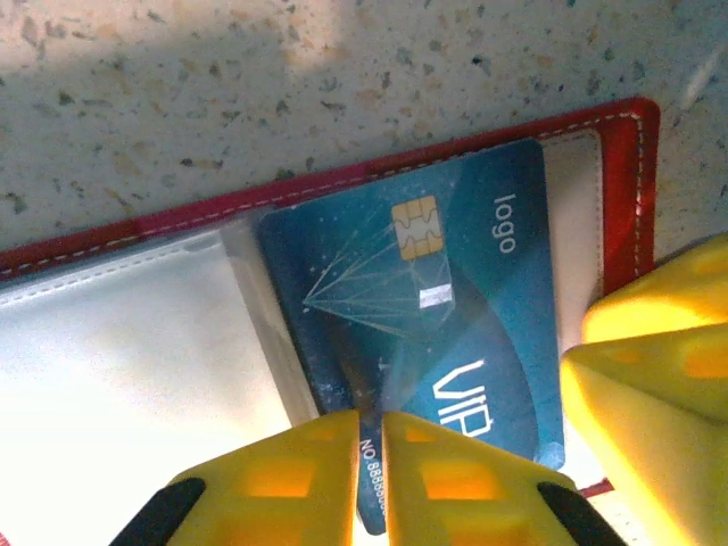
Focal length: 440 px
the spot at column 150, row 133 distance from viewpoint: 8 centimeters.
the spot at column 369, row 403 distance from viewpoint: 9 centimeters.
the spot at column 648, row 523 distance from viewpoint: 7 centimeters.
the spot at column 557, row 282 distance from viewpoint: 10 centimeters.
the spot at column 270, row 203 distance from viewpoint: 8 centimeters.
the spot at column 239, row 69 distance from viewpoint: 7 centimeters.
